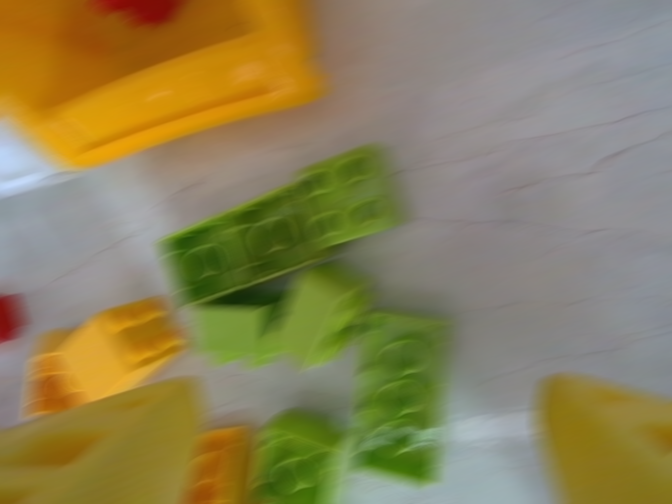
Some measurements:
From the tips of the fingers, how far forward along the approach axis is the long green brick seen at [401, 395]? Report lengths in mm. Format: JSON {"answer_mm": 60}
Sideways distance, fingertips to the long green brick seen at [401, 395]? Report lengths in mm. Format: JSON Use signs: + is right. {"right_mm": 14}
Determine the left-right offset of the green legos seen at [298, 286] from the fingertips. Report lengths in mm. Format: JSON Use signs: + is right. {"right_mm": -24}
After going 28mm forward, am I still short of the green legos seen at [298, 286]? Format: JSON {"answer": true}
